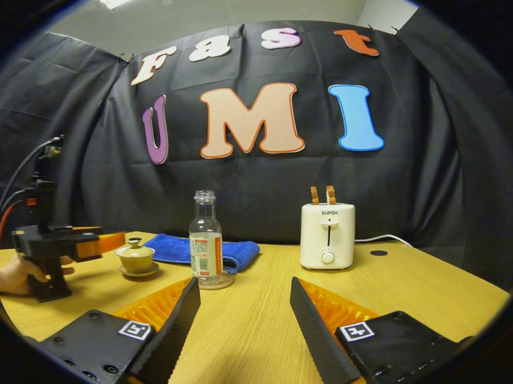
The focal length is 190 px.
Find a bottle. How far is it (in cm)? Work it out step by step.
Pixel: (205, 240)
Opposite edges: (190, 243), (222, 236)
Size in pixels = √((222 - 190)² + (243 - 236)²) = 33 px
Real size ≈ 6.3 cm
Distance from the camera = focal length × real size / size in pixels = 190 × 6.3 / 33 = 36.3 cm
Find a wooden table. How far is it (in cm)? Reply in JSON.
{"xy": [250, 339], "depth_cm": 18.5}
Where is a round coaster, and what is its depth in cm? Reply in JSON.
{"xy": [217, 282], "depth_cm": 35.9}
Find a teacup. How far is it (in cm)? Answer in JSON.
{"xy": [136, 258], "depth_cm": 33.8}
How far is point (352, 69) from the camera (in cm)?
56.8
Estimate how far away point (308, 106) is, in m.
0.62
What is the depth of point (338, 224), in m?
0.40
